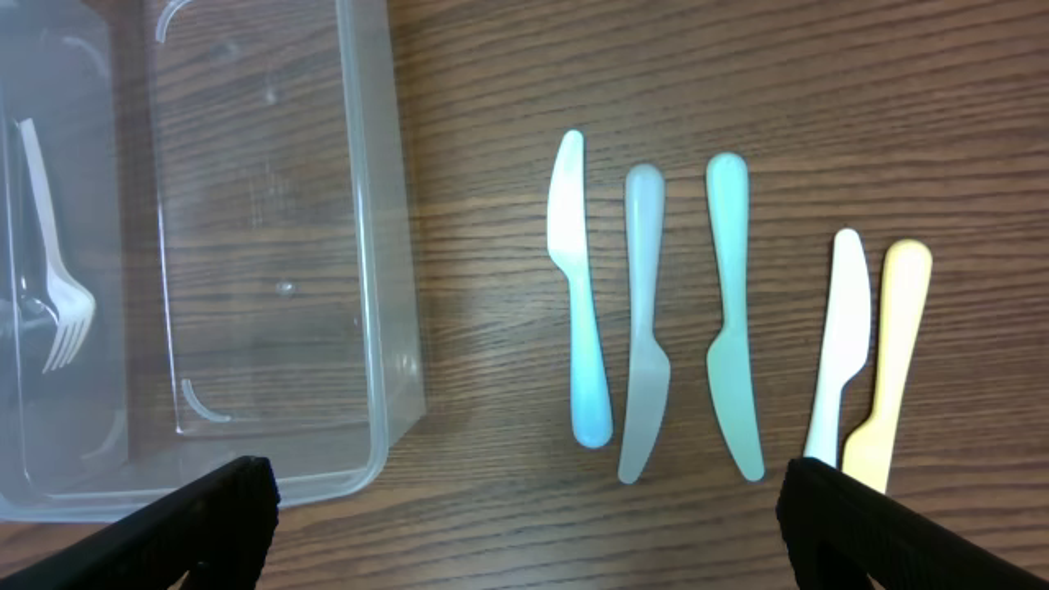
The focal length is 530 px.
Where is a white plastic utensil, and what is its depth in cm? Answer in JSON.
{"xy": [846, 330], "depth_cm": 28.0}
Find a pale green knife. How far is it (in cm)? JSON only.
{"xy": [726, 169], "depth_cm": 29.0}
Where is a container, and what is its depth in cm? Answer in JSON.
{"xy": [202, 133], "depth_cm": 33.4}
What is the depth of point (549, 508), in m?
0.297
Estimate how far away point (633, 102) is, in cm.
30.1
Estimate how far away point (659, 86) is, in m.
0.300
